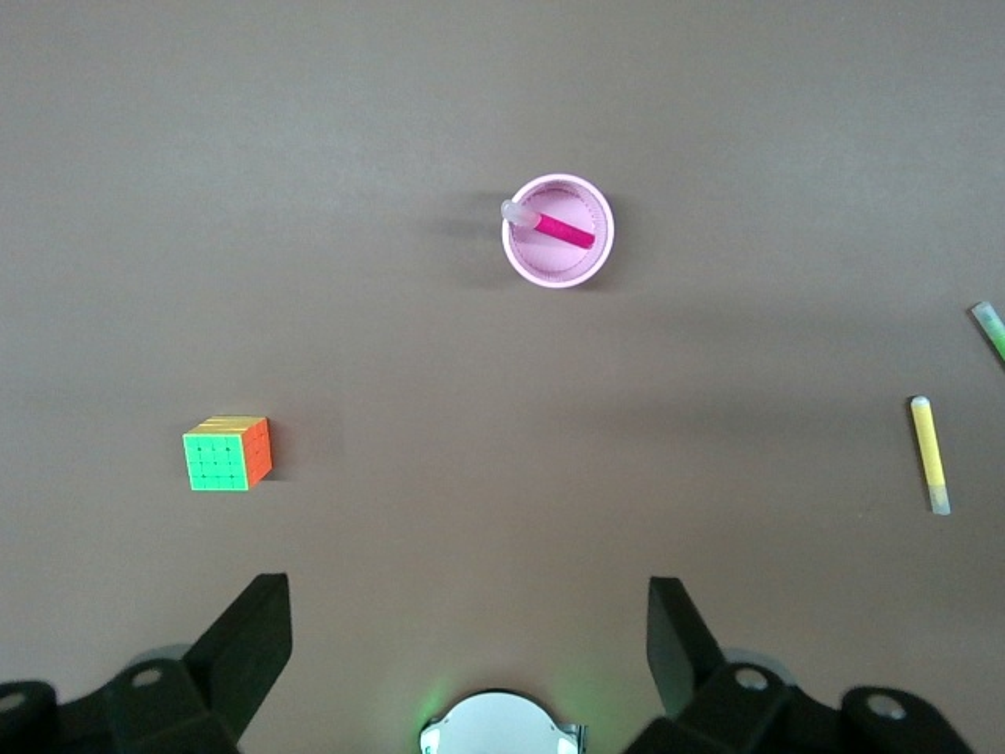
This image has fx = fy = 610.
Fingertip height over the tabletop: 45.6 cm
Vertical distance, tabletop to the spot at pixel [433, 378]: 0.0 cm
